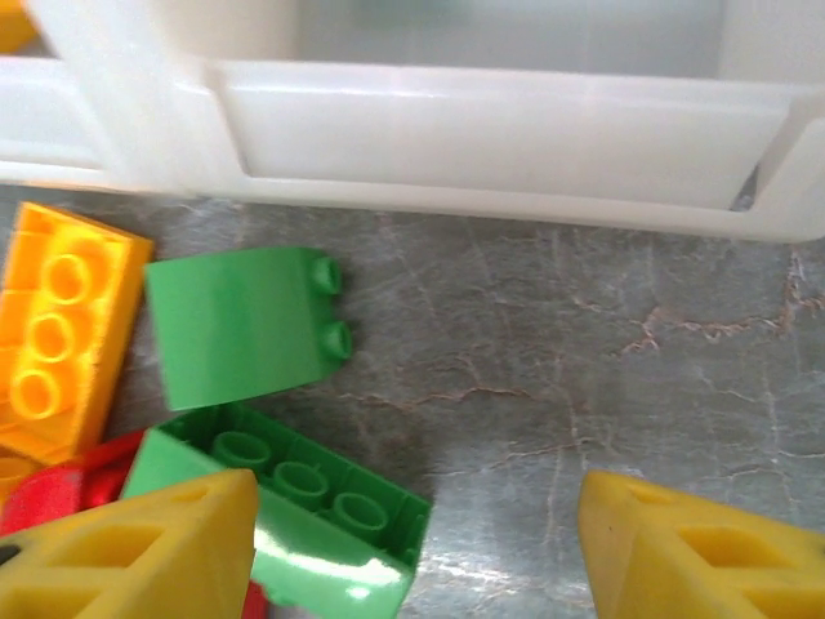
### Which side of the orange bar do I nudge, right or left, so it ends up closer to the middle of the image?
left

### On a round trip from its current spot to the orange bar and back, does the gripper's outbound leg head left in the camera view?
yes

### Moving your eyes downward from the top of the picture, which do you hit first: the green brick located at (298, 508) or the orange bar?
the orange bar

